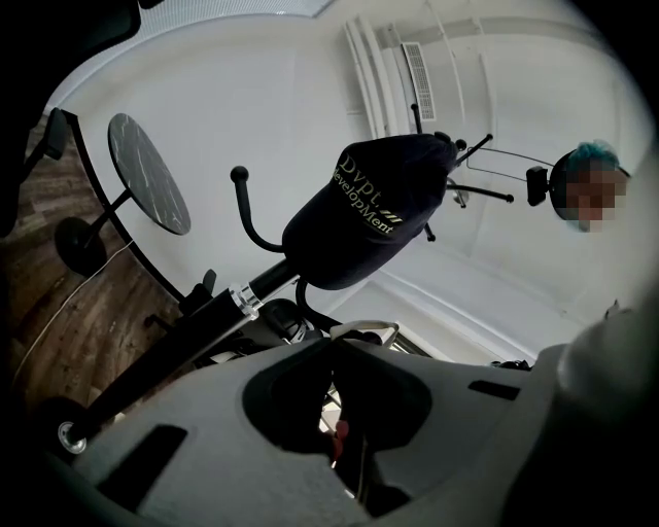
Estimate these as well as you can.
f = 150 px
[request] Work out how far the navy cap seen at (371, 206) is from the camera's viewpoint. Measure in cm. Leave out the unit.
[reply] 12.5
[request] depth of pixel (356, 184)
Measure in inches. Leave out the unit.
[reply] 5.1
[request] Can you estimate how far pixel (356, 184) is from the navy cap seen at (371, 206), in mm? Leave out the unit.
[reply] 24
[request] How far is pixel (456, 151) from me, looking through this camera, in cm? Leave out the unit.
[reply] 11.3
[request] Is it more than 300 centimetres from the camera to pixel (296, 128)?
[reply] No.
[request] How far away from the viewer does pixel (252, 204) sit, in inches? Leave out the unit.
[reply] 50.3
